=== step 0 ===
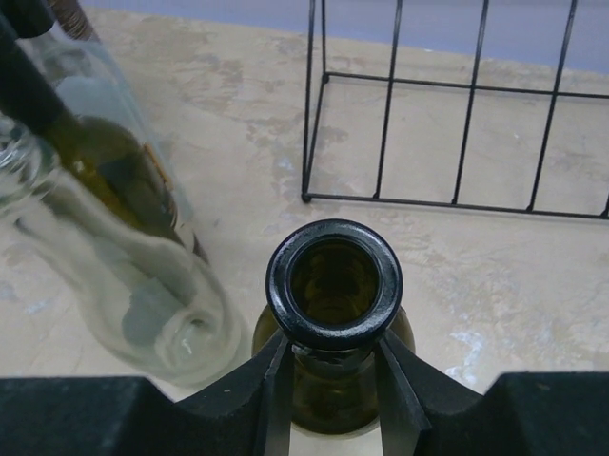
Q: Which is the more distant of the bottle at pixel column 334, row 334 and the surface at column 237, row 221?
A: the surface at column 237, row 221
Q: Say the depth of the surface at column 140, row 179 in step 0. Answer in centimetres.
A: roughly 28.8 cm
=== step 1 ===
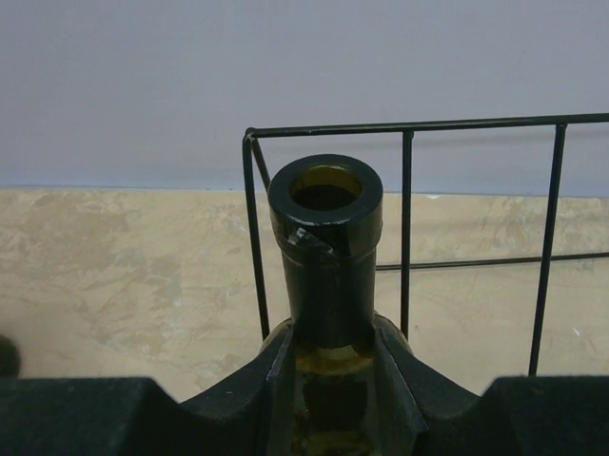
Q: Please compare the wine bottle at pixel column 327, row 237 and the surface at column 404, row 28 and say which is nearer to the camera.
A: the wine bottle at pixel column 327, row 237
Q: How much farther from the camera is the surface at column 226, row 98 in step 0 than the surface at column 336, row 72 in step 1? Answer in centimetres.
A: 23.7 cm
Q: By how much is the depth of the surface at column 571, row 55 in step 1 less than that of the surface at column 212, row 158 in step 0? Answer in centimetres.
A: 22.9 cm
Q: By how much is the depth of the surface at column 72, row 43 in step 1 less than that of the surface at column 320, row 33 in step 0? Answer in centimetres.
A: 29.2 cm
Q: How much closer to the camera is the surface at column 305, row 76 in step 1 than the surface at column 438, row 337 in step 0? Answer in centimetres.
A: 7.0 cm
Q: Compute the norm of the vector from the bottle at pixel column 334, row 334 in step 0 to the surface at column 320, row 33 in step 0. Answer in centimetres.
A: roughly 59.8 cm
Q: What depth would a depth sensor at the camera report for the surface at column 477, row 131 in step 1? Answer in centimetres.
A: roughly 36.3 cm
